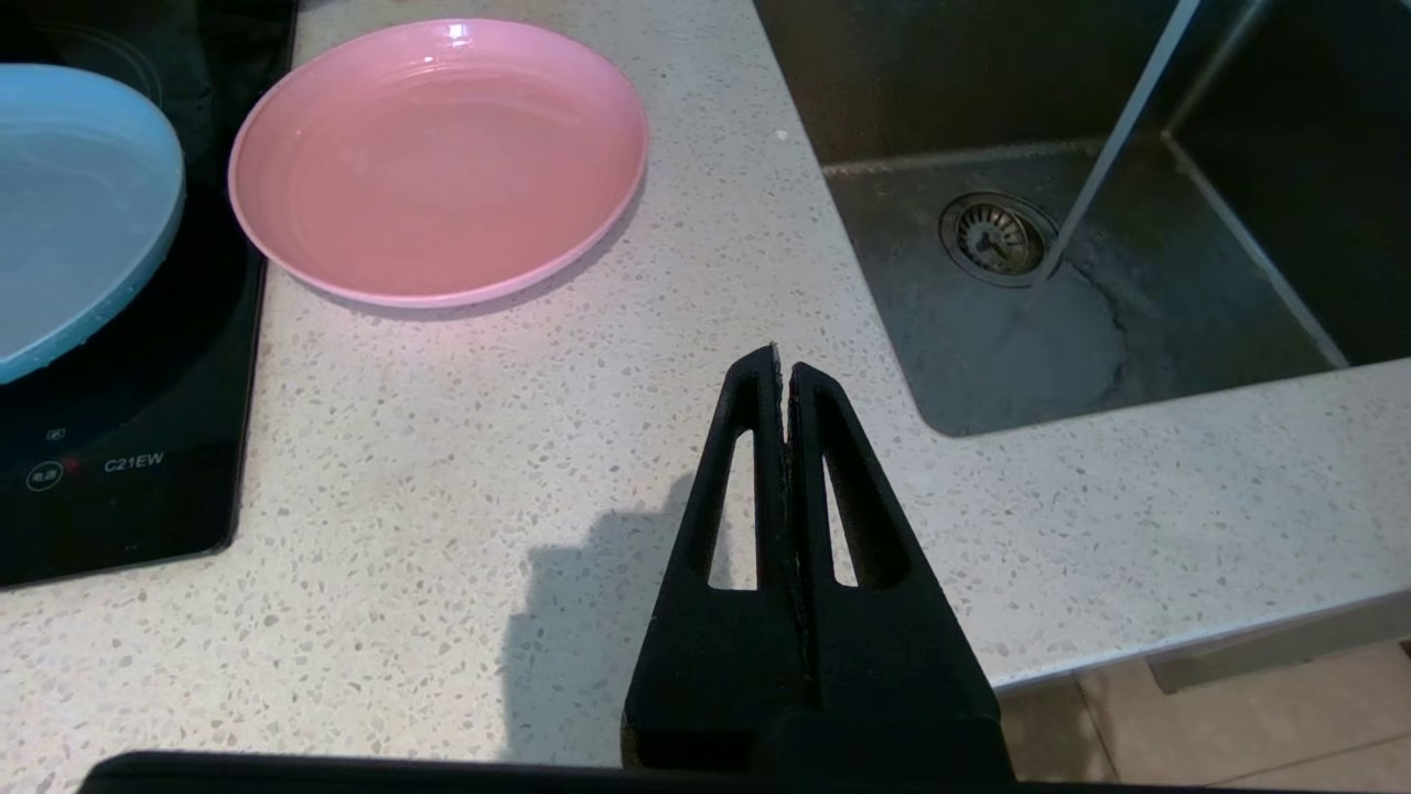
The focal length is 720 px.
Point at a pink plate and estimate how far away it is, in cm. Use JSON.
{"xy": [438, 161], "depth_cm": 36.2}
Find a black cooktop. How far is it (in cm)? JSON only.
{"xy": [125, 417], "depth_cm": 28.3}
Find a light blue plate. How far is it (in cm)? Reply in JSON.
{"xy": [90, 147], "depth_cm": 34.3}
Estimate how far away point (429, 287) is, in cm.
31.0
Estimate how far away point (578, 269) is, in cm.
33.0
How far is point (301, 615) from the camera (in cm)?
25.2
